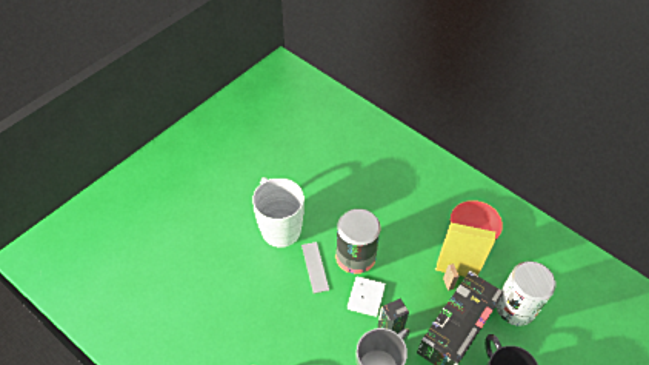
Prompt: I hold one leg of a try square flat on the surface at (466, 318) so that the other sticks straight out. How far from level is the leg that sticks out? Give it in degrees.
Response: 90 deg

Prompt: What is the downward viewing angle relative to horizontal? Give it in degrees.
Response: 53 deg

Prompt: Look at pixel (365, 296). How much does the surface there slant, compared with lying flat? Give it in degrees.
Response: 0 deg

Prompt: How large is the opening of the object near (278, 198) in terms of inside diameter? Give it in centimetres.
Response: 9 centimeters

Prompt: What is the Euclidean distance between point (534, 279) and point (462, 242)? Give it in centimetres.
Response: 13 centimeters

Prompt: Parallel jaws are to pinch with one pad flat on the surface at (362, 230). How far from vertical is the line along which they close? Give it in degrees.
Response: 0 deg

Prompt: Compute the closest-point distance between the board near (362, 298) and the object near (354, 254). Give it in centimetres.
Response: 1 centimeter

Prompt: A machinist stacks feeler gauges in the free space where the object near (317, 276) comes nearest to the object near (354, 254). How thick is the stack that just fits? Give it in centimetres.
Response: 3 centimeters

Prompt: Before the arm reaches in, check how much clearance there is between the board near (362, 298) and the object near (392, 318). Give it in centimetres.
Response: 2 centimeters

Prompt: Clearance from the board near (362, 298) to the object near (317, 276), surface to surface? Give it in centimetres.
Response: 4 centimeters

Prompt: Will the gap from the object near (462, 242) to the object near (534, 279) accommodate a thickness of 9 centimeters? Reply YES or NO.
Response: NO

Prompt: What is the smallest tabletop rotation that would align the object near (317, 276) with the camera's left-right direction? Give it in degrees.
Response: 77 deg

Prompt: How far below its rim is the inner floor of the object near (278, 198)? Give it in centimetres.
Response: 10 centimeters

